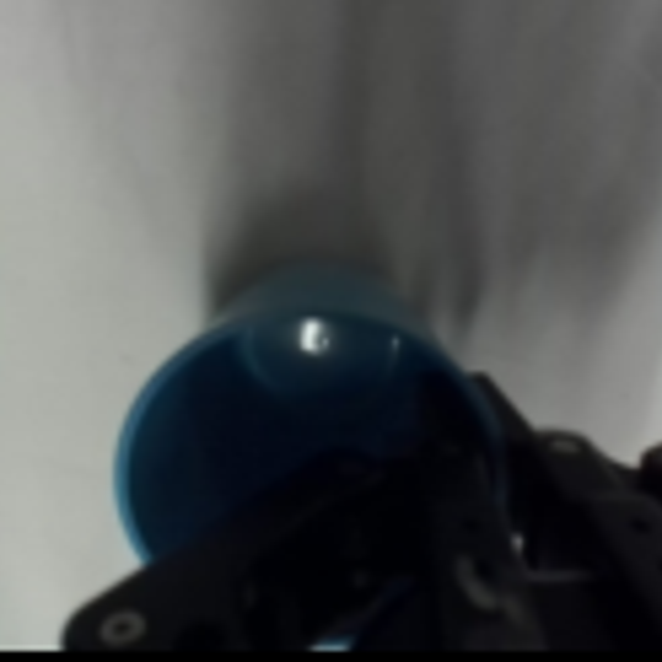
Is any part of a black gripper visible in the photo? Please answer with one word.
Yes
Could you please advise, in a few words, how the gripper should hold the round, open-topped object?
Gently, by its rim.
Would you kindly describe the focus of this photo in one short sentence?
The photo is blurry, with soft edges throughout.
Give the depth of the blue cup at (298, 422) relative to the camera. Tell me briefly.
It's roughly 19.8 cm from the lens.
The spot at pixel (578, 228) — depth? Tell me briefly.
It's 19.6 cm away.
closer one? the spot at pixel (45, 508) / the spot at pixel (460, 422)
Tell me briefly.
The spot at pixel (460, 422) is in front.
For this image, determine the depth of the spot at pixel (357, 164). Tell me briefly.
It's roughly 18.8 cm from the lens.
